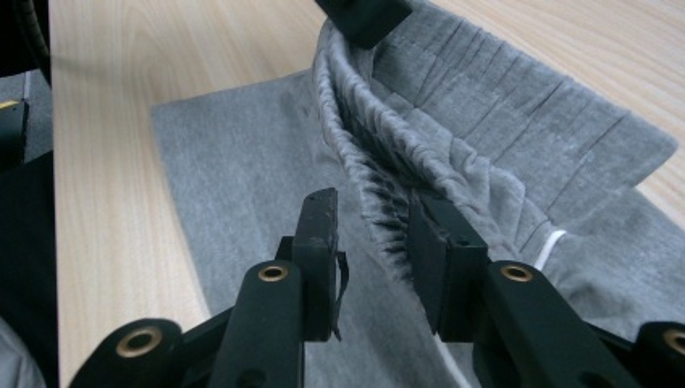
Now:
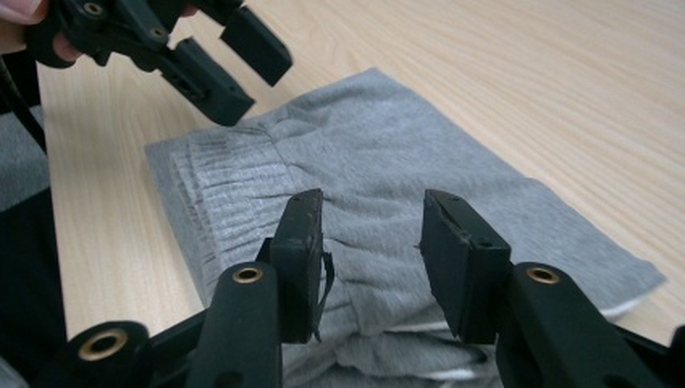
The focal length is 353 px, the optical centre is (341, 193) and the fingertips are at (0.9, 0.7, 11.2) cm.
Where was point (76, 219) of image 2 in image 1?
[76, 184]
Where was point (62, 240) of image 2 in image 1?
[60, 206]
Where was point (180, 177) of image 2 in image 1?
[187, 145]
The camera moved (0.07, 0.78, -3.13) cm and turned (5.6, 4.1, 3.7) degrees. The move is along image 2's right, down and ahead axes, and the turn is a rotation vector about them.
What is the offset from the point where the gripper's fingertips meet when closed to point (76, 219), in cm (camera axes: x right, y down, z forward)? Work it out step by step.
Same point in image 1: (76, 184)
Lens distortion: small
Without the rotation = (76, 184) rotated by (-5.6, -4.1, -3.7) degrees = (34, 238)
Shift in x = 34 − 76 = -42 px
Pixels from centre = 34 − 341 = -307 px
Depth = (focal length × move right − pixels from centre × move ahead) / shift = (353 × 0.07 − (-307) × (-3.13)) / (-42) = (24.71 − 960.91) / (-42) = -936.2 / (-42) = 22.3 cm
Right of the camera ≈ -17.0 cm
Down from the camera ≈ 1.6 cm
From the fingertips = (right, down, depth) − fingertips = (-17.0, 1.6, 22.3) − (0.9, 0.7, 11.2) = (-17.9, 0.9, 11.1) cm
Would closing now pinch that exact spot? no
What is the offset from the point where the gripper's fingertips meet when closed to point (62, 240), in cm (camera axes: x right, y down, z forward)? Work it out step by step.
Same point in image 1: (60, 206)
Lens distortion: small
Without the rotation = (60, 206) rotated by (-5.6, -4.1, -3.7) degrees = (15, 263)
Shift in x = 15 − 62 = -47 px
Pixels from centre = 15 − 341 = -326 px
Depth = (focal length × move right − pixels from centre × move ahead) / shift = (353 × 0.07 − (-326) × (-3.13)) / (-47) = (24.71 − 1020.38) / (-47) = -995.67 / (-47) = 21.2 cm
Right of the camera ≈ -17.0 cm
Down from the camera ≈ 2.8 cm
From the fingertips = (right, down, depth) − fingertips = (-17.0, 2.8, 21.2) − (0.9, 0.7, 11.2) = (-17.9, 2.1, 10.0) cm
Would closing now pinch that exact spot? no
